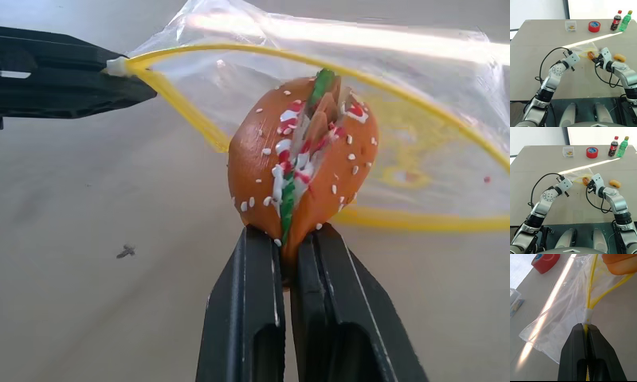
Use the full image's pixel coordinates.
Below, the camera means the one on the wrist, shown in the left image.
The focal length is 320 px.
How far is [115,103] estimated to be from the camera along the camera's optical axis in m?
0.137

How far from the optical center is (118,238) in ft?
0.504

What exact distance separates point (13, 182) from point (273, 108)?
174 millimetres

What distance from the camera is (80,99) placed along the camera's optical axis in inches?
5.06

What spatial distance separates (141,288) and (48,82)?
92 millimetres

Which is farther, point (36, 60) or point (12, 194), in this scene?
point (12, 194)

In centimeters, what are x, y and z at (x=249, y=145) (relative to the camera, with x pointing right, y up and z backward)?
(0.0, 1.3, -8.5)

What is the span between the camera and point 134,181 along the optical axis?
17.2cm

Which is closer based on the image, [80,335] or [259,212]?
[259,212]

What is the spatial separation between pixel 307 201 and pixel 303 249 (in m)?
0.011

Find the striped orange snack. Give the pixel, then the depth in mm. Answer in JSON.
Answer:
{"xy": [307, 168], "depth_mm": 78}

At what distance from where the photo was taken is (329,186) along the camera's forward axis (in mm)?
78

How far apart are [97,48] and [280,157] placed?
4.07 inches

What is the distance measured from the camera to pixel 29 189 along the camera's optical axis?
0.178 metres

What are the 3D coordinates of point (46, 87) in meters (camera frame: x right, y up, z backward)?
(-0.081, 0.042, -0.121)

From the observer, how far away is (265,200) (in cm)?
7.7

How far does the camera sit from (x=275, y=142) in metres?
0.082

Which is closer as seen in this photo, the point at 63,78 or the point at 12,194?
the point at 63,78
